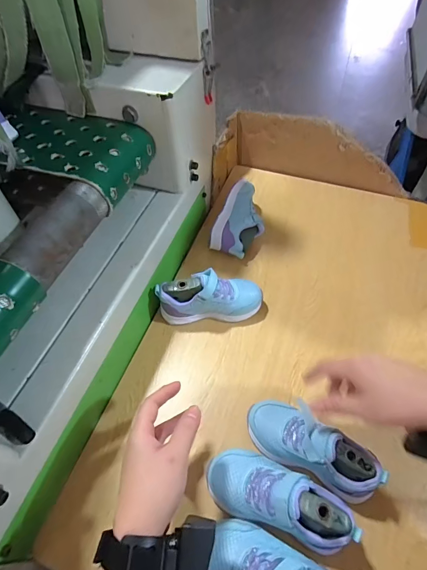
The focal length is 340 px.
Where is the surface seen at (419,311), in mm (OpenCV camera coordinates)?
(358, 45, 584)

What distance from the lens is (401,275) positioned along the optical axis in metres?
0.627

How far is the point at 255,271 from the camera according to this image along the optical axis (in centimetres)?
64.0

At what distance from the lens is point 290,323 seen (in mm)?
580

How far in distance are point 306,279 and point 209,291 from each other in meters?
0.212

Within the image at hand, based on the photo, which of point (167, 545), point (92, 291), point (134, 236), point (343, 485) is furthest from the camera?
point (134, 236)

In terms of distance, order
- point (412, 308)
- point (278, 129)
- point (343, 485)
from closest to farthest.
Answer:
point (343, 485)
point (412, 308)
point (278, 129)

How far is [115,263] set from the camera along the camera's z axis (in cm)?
49.0

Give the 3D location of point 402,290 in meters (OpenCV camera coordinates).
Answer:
(0.342, 0.010, 0.609)

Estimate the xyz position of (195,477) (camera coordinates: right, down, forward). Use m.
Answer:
(-0.024, 0.251, 0.440)

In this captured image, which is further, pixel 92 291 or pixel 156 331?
pixel 156 331

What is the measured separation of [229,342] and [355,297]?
0.811ft

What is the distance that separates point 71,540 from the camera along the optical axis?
404mm

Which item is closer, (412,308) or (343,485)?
(343,485)

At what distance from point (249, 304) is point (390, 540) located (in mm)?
349

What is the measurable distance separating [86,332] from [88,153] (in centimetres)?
23.8

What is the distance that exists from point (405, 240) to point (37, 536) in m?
0.769

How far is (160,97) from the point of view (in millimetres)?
454

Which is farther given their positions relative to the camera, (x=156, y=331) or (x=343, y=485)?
(x=156, y=331)

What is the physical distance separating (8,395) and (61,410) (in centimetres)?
6.2

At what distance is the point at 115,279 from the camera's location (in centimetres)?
47.2

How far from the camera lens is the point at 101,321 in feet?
1.440

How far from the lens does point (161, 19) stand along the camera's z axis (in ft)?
1.535
